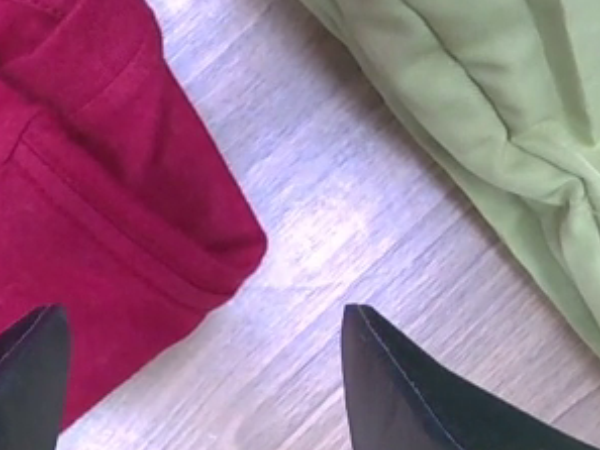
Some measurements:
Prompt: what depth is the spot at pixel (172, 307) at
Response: 21.1 cm, roughly.

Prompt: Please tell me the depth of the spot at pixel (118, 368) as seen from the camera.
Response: That's 21.0 cm.

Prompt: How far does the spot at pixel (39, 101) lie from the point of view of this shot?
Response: Estimated at 19.6 cm.

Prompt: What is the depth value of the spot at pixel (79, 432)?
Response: 21.3 cm from the camera.

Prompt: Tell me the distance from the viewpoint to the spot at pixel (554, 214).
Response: Maybe 21.5 cm.

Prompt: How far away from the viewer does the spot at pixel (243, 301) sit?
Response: About 22.1 cm.

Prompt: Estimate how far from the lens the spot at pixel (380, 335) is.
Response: It's about 12.5 cm away.

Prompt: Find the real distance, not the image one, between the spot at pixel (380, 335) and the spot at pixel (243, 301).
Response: About 10.0 cm apart.

